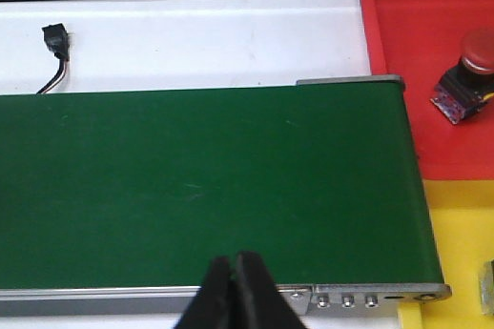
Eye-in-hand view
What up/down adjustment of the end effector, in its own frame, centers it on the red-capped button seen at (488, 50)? up: 2.7cm
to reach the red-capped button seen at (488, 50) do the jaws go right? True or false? true
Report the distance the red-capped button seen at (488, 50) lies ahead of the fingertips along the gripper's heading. about 25.6cm
